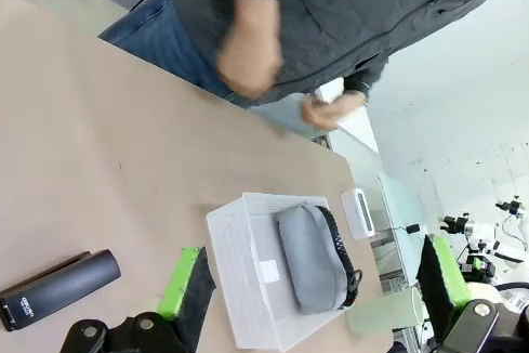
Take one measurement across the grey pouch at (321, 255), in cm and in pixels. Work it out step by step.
True span ≈ 10.1 cm
Opposite edges: (288, 265), (344, 250)
Span in the image = √((344 - 288)² + (265 - 250)²) = 58 px
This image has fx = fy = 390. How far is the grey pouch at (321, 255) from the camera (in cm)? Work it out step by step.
Depth = focal length × true span / span in the image = 390 × 10.1 / 58 = 67.9 cm
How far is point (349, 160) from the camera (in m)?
1.483
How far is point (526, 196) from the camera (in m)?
3.023
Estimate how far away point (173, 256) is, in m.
0.448
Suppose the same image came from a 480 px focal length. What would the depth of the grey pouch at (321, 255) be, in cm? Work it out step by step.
Depth = focal length × true span / span in the image = 480 × 10.1 / 58 = 83.6 cm
